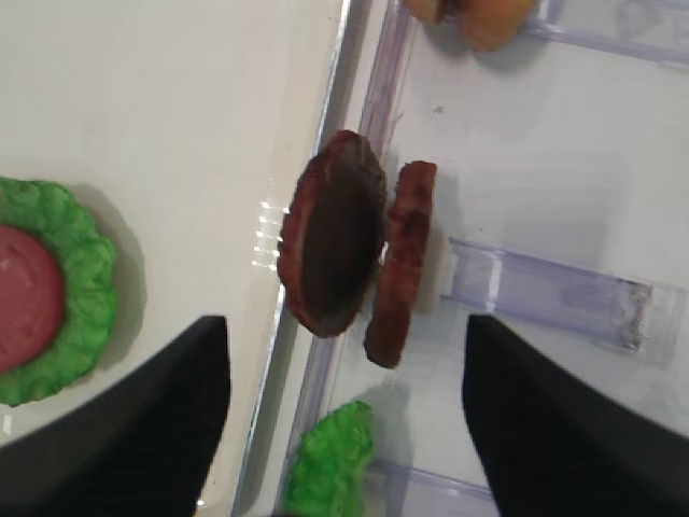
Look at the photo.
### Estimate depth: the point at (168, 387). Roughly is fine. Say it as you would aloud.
nine centimetres

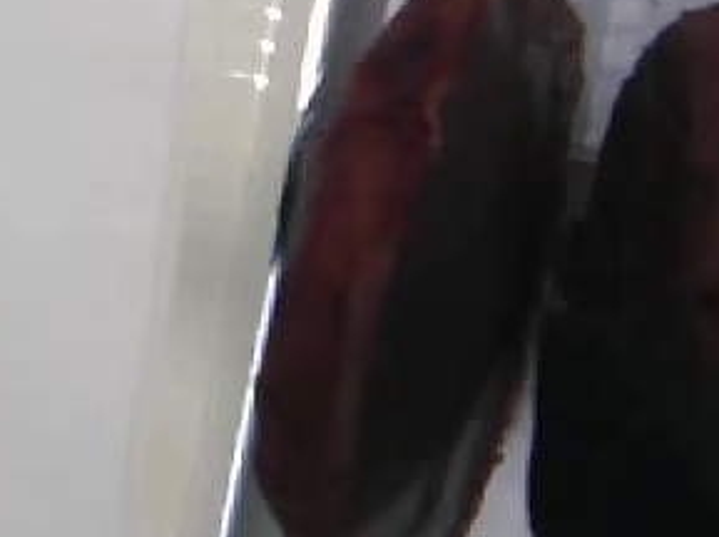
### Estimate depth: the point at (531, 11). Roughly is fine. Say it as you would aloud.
fifteen centimetres

